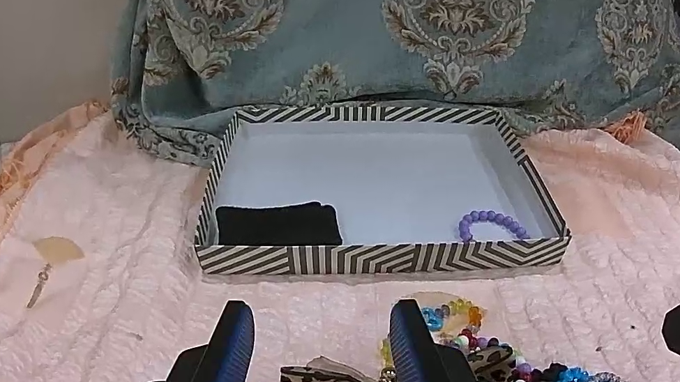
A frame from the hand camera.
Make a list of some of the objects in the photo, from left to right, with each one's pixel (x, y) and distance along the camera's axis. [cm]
black folded cloth: [314, 223], 37.5 cm
striped box tray: [410, 173], 46.3 cm
colorful beaded bracelet: [469, 338], 28.8 cm

